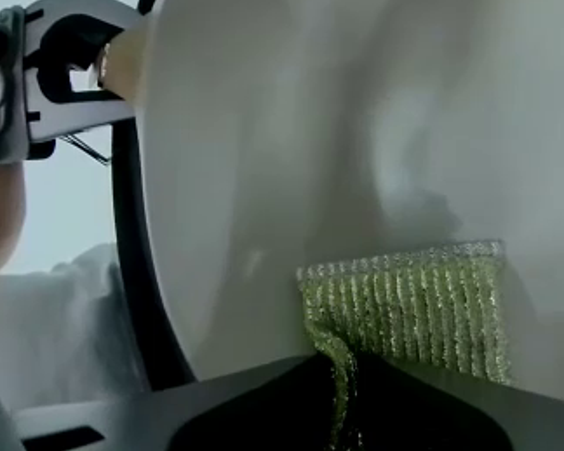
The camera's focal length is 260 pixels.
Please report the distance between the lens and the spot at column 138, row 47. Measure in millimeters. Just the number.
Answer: 127
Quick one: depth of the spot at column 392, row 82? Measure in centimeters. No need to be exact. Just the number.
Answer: 10
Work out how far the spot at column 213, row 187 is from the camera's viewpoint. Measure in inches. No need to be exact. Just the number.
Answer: 5
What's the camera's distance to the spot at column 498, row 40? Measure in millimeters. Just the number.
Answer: 67
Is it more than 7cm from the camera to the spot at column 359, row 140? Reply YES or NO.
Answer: YES.
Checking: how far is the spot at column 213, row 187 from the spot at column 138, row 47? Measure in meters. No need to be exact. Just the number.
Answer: 0.09
